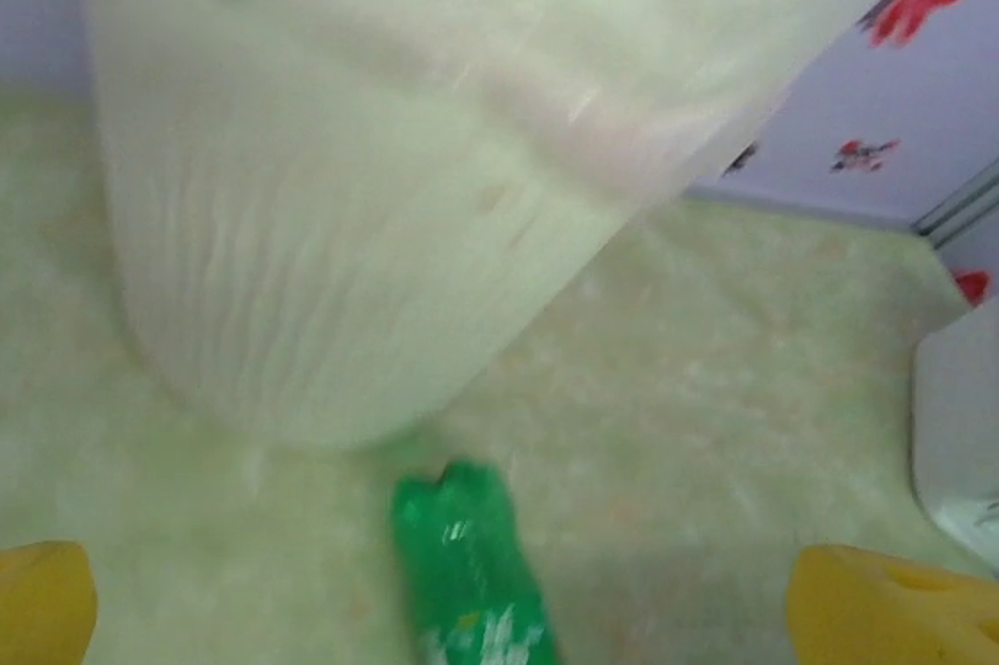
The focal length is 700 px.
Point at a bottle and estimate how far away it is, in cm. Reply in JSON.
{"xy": [487, 639], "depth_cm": 28.9}
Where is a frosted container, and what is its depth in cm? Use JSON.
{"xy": [377, 132], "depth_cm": 17.8}
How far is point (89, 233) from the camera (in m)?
0.401
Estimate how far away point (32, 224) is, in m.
0.391
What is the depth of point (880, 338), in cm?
61.2
